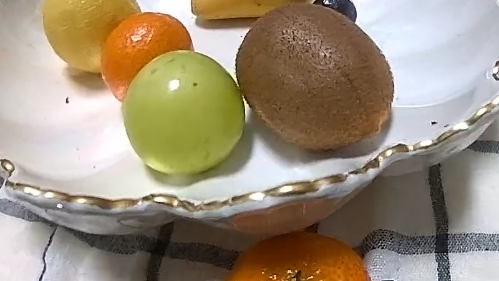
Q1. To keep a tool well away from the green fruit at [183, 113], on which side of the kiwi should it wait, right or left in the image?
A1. Right

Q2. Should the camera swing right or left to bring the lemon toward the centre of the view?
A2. Left

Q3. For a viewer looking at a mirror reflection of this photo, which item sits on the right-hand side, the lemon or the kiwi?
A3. The lemon

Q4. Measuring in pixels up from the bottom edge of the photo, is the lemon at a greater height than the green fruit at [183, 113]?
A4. Yes

